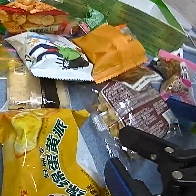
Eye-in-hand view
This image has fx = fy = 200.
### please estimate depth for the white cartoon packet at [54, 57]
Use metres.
0.175 metres

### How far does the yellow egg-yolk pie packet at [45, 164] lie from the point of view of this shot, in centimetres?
11.3 centimetres

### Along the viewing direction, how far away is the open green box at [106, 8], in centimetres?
29.2 centimetres

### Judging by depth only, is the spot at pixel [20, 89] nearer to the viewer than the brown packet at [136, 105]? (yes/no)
Yes

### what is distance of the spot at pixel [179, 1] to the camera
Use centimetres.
80.1 centimetres

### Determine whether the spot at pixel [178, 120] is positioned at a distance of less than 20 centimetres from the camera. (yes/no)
No

